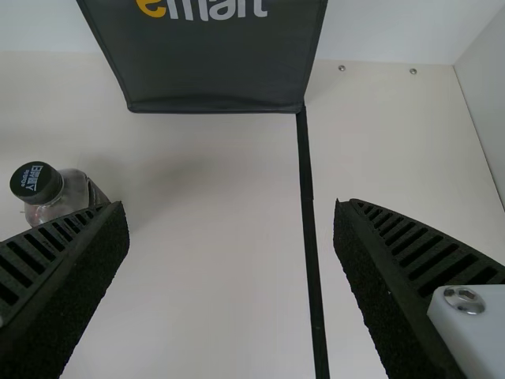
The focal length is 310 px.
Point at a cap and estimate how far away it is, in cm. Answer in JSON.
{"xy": [35, 181], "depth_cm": 28.7}
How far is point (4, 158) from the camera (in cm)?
47.7
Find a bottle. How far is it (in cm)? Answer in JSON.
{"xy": [53, 193], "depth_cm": 29.6}
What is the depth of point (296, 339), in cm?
39.0
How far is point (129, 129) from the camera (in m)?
0.509
